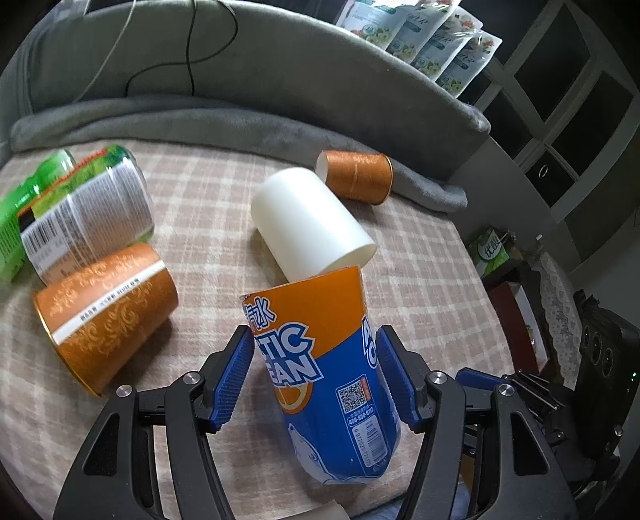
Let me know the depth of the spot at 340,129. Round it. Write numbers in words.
thirteen inches
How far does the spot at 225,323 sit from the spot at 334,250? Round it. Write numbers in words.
four inches
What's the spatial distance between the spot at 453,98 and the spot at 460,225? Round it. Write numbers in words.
fourteen inches
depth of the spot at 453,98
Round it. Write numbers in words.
eleven inches
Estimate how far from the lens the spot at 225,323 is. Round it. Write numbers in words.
seven inches
